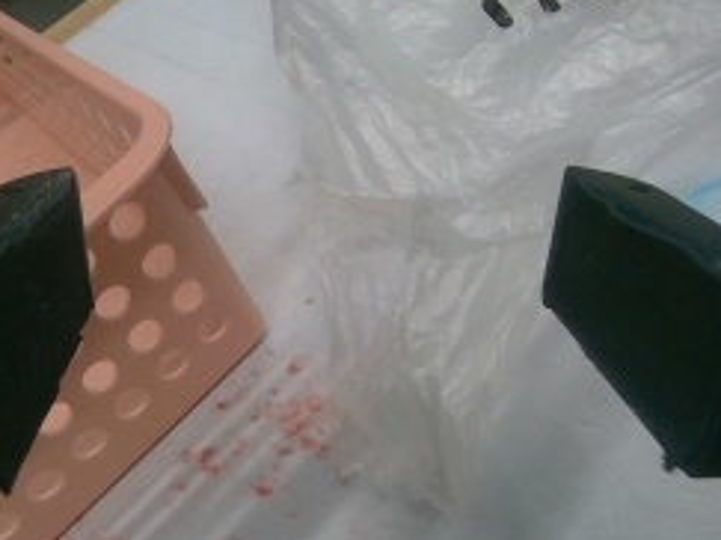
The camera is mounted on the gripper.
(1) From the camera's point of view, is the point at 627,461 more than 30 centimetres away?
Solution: No
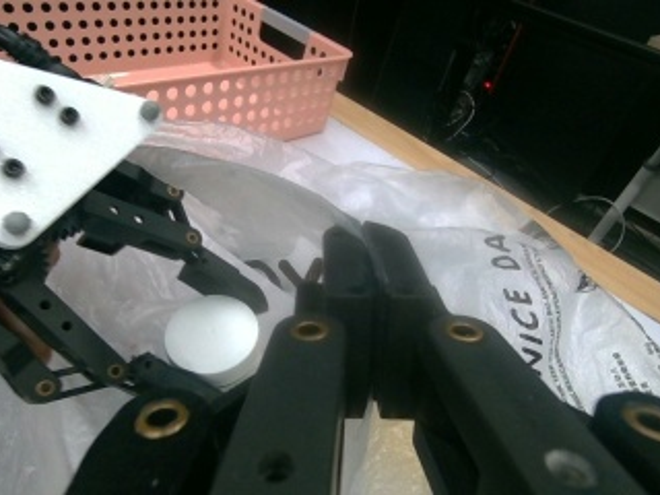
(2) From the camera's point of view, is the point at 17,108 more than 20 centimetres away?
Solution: No
